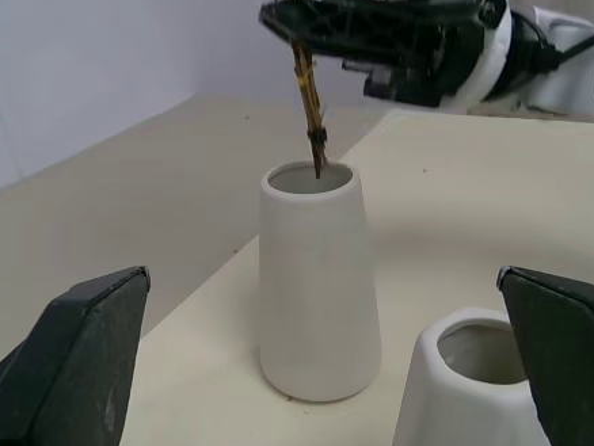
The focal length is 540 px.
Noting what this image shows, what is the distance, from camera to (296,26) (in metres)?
0.249

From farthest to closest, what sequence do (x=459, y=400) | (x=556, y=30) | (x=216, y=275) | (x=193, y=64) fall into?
(x=193, y=64) → (x=216, y=275) → (x=556, y=30) → (x=459, y=400)

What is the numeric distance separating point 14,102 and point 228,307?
17.71 inches

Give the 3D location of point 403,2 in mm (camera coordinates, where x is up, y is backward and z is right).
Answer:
(109, -269, 52)

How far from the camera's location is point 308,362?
0.310 metres

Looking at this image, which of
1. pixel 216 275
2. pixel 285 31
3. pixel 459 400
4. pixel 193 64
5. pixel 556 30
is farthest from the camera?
pixel 193 64

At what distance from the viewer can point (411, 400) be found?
17.1 centimetres

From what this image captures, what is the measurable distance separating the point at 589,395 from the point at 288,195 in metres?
0.207

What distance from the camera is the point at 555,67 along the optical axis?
0.319 meters

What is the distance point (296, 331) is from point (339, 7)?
0.561 ft

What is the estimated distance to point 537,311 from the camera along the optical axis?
0.092 metres

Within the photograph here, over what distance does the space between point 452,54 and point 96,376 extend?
25.6cm

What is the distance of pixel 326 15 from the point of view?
251 mm

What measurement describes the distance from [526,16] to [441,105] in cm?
7.4

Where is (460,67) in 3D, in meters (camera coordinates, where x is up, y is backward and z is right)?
(0.081, -0.283, 0.084)

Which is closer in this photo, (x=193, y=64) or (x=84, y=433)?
(x=84, y=433)

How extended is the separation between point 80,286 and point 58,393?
26 mm

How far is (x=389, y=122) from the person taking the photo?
77.5 cm

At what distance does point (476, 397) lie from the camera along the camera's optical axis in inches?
5.99

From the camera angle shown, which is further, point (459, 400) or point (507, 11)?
point (507, 11)

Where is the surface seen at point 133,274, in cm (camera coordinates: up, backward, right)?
(-0.9, -9.4, -2.9)

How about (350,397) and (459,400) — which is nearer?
(459,400)

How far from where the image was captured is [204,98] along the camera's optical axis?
3.180 feet
